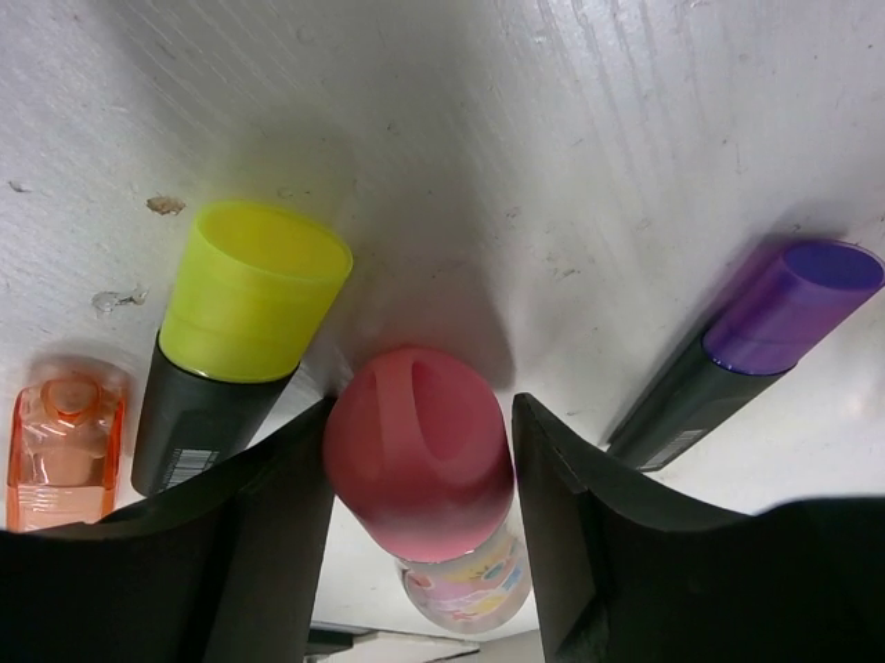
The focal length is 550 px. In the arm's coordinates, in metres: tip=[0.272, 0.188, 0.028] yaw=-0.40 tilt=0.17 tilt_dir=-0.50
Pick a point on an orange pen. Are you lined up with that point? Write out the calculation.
Orange pen: pixel (62, 435)
Going straight down, the gripper lands at: (426, 406)
Gap right in the picture: about -0.082 m
Gap up in the picture: about 0.023 m (measured in the arm's xy plane; from this camera angle, the point appears below the landing spot)
Picture right, in the arm's axes = (cos(yaw), sin(yaw)) = (cos(-0.40), sin(-0.40)) = (0.921, -0.389)
Picture up, in the arm's axes = (-sin(yaw), cos(yaw)) = (0.389, 0.921)
Move = gap right * picture right + gap up * picture up = -0.082 * (0.921, -0.389) + 0.023 * (0.389, 0.921) = (-0.067, 0.053) m
New position = tip + move = (0.272, 0.188) + (-0.067, 0.053) = (0.205, 0.241) m
Length of the move = sqrt((-0.067)^2 + 0.053^2) = 0.085 m
Lined up (within 0.02 m)? 0.085 >= 0.02, so no
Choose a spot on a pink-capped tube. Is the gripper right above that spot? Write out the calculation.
Pink-capped tube: pixel (415, 442)
Going straight down, the gripper lands at: (426, 406)
Gap right in the picture: about -0.006 m
Gap up in the picture: about 0.024 m (measured in the arm's xy plane; from this camera angle, the point appears below the landing spot)
Picture right, in the arm's axes = (cos(yaw), sin(yaw)) = (cos(-0.40), sin(-0.40)) = (0.921, -0.389)
Picture up, in the arm's axes = (-sin(yaw), cos(yaw)) = (0.389, 0.921)
Move = gap right * picture right + gap up * picture up = -0.006 * (0.921, -0.389) + 0.024 * (0.389, 0.921) = (0.004, 0.024) m
New position = tip + move = (0.272, 0.188) + (0.004, 0.024) = (0.276, 0.212) m
Length of the move = sqrt(0.004^2 + 0.024^2) = 0.024 m
Lined up (within 0.02 m)? 0.024 >= 0.02, so no
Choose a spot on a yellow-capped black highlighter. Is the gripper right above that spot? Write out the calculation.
Yellow-capped black highlighter: pixel (249, 297)
Going straight down, the gripper lands at: (426, 406)
Gap right in the picture: about -0.029 m
Gap up in the picture: about 0.065 m
Picture right, in the arm's axes = (cos(yaw), sin(yaw)) = (cos(-0.40), sin(-0.40)) = (0.921, -0.389)
Picture up, in the arm's axes = (-sin(yaw), cos(yaw)) = (0.389, 0.921)
Move = gap right * picture right + gap up * picture up = -0.029 * (0.921, -0.389) + 0.065 * (0.389, 0.921) = (-0.001, 0.071) m
New position = tip + move = (0.272, 0.188) + (-0.001, 0.071) = (0.271, 0.259) m
Length of the move = sqrt((-0.001)^2 + 0.071^2) = 0.071 m
Lined up (within 0.02 m)? 0.071 >= 0.02, so no
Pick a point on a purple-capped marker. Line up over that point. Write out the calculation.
Purple-capped marker: pixel (788, 304)
Going straight down, the gripper lands at: (426, 406)
Gap right in the picture: about 0.079 m
Gap up in the picture: about 0.040 m
Picture right, in the arm's axes = (cos(yaw), sin(yaw)) = (cos(-0.40), sin(-0.40)) = (0.921, -0.389)
Picture up, in the arm's axes = (-sin(yaw), cos(yaw)) = (0.389, 0.921)
Move = gap right * picture right + gap up * picture up = 0.079 * (0.921, -0.389) + 0.040 * (0.389, 0.921) = (0.088, 0.006) m
New position = tip + move = (0.272, 0.188) + (0.088, 0.006) = (0.360, 0.194) m
Length of the move = sqrt(0.088^2 + 0.006^2) = 0.088 m
Lined up to begin with (within 0.02 m)? 0.088 >= 0.02, so no
